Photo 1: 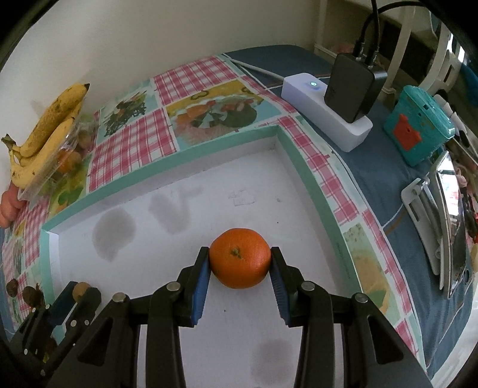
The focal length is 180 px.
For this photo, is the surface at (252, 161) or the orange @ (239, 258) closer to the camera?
the orange @ (239, 258)

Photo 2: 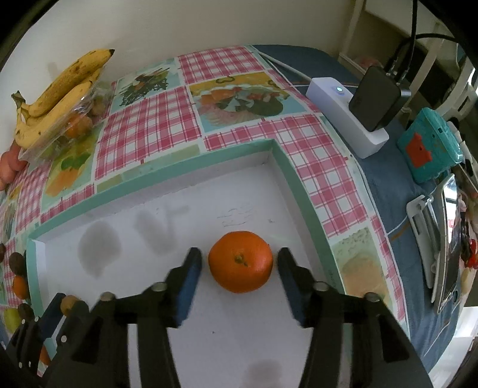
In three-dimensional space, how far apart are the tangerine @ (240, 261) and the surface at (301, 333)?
0.082 metres

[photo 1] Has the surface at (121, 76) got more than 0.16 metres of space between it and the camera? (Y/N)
Y

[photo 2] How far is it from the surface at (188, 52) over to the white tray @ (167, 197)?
0.300 metres

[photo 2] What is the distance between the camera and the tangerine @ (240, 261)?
0.096 metres

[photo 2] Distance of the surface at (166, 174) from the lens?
0.127 metres

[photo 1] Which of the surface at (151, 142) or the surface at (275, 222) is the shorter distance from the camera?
the surface at (275, 222)

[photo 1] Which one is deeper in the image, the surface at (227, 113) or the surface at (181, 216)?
the surface at (227, 113)

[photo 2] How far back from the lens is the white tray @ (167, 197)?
0.143 metres

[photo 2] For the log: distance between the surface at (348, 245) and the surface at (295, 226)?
0.054 metres

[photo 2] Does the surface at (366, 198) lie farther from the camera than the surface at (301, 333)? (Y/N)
Y

